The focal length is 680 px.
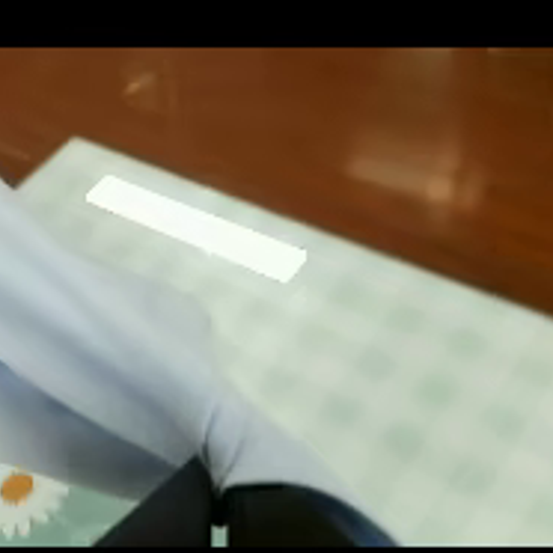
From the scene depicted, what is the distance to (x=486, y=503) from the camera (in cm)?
67.6

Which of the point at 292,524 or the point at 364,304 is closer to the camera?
the point at 292,524

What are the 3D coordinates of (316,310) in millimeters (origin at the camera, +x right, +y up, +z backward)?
(48, -42, -835)

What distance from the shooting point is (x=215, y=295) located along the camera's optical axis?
2.810 ft

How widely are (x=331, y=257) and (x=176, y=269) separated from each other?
0.200 meters

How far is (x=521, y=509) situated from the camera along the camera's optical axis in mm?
670

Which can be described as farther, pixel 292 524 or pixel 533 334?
pixel 533 334

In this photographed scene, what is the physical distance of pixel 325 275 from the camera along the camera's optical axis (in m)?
0.869

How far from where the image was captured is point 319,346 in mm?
802

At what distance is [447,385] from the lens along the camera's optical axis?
0.759m

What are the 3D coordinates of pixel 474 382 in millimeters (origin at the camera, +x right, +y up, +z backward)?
(215, -116, -760)

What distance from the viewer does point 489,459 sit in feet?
2.309

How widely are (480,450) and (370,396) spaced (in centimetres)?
12.4

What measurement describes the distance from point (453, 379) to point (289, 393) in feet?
0.590

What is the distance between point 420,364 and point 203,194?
385 millimetres

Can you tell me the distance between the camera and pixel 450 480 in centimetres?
69.2

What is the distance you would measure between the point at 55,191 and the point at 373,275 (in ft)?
1.561

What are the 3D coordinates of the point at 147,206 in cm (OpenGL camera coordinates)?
(-18.0, 9.8, -95.0)

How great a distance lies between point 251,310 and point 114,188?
11.71 inches

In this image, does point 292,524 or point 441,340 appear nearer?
point 292,524

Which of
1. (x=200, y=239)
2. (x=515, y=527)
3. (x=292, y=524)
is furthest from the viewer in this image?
(x=200, y=239)

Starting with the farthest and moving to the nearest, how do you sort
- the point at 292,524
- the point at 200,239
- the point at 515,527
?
1. the point at 200,239
2. the point at 515,527
3. the point at 292,524

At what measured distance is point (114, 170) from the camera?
1003mm
